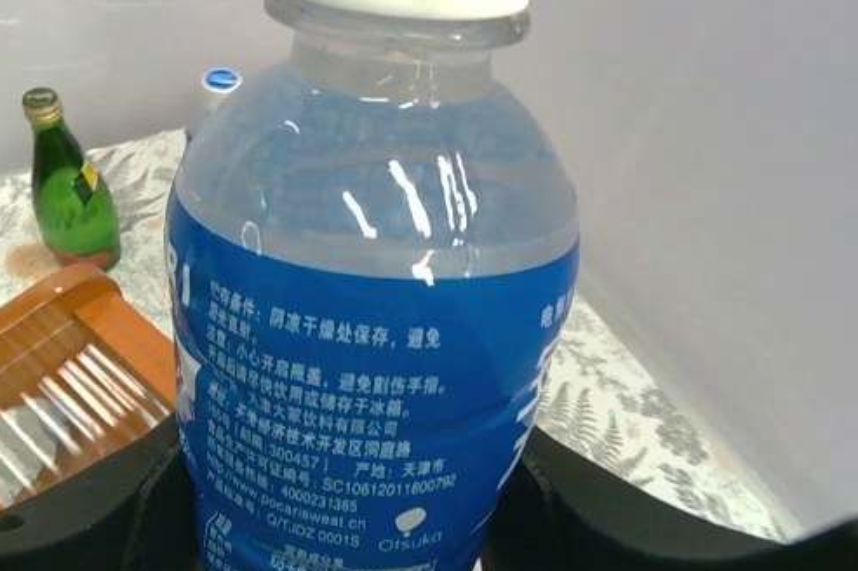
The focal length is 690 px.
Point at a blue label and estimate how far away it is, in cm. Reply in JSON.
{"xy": [359, 409], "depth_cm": 7.8}
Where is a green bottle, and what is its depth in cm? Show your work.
Position in the image: (75, 214)
Opposite edges: (34, 191), (97, 170)
Size in the image = √((97 − 34)² + (191 − 170)²) = 66 px
Real size ≈ 5.4 cm
Distance from the camera = focal length × real size ÷ size in the image = 690 × 5.4 ÷ 66 = 56.5 cm
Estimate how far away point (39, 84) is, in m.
0.699
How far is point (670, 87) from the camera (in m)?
0.574
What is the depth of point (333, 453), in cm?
8.1
